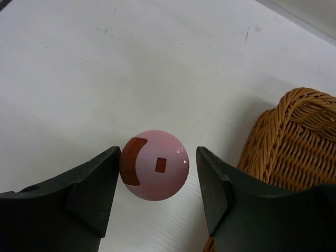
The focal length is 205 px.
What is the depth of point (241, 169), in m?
0.231
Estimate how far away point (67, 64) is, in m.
0.255
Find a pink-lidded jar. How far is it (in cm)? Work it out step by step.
Position in the image: (168, 179)
Endpoints: (119, 165), (189, 165)
Size in pixels = 189 - 119 = 70 px
Actual size: about 4.6 cm
Distance from the camera = focal length * actual size / size in pixels = 205 * 4.6 / 70 = 13.5 cm
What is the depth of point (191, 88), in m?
0.266
